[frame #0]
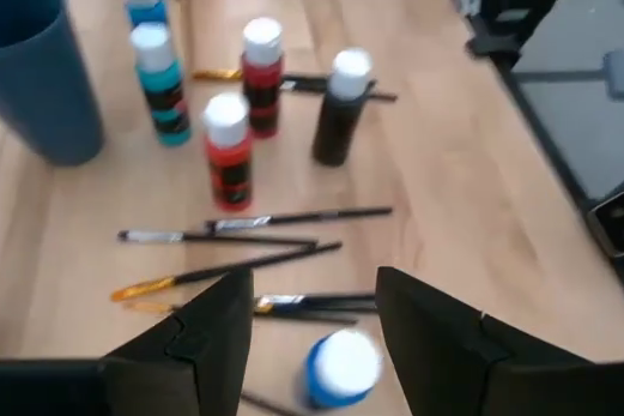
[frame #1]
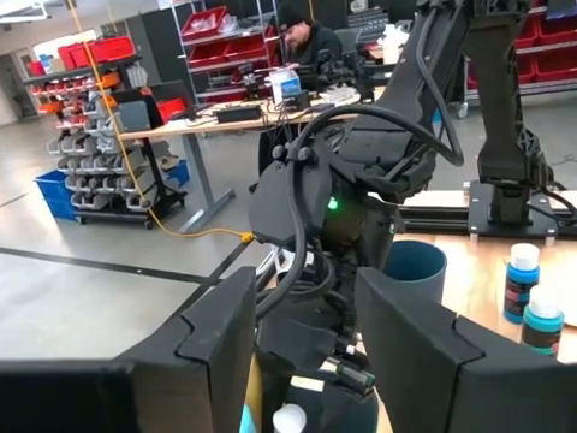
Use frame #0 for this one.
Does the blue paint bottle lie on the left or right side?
left
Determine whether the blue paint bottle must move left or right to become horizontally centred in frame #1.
left
